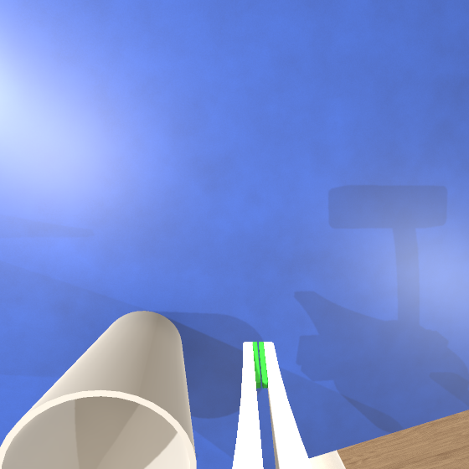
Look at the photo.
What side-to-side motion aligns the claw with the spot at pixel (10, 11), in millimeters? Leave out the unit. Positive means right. -157
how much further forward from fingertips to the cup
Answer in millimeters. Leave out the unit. 26
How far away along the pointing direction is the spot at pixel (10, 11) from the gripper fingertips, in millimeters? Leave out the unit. 129
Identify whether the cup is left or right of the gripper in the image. left
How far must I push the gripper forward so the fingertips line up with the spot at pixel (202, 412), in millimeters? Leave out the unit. 68
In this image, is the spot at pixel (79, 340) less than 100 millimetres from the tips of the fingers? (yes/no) No
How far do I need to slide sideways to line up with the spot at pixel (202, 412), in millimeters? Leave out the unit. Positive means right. -39
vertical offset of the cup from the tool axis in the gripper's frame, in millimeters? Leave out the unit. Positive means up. -95
